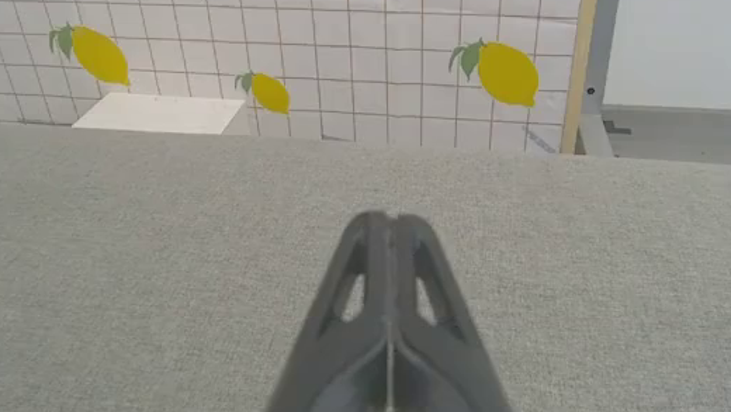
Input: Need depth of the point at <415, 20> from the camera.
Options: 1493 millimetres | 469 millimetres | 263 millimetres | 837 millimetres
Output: 837 millimetres
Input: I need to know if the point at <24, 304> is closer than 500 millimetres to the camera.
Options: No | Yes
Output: Yes
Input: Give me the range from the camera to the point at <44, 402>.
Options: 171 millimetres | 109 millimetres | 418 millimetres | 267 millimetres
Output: 267 millimetres
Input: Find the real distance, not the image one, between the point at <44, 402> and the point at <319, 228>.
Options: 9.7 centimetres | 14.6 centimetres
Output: 14.6 centimetres
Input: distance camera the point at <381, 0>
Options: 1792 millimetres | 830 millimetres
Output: 830 millimetres
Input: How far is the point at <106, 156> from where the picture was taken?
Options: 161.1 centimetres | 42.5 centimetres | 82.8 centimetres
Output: 42.5 centimetres
